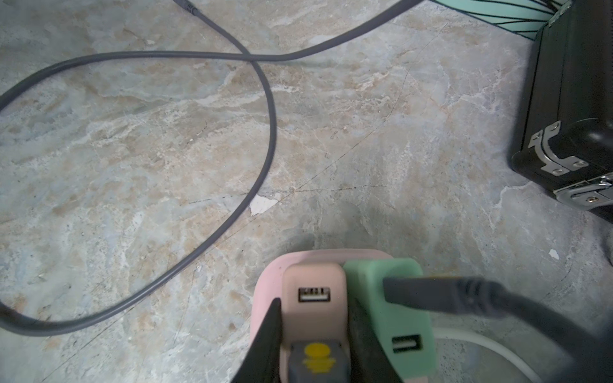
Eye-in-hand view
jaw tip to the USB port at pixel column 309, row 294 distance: 12 mm
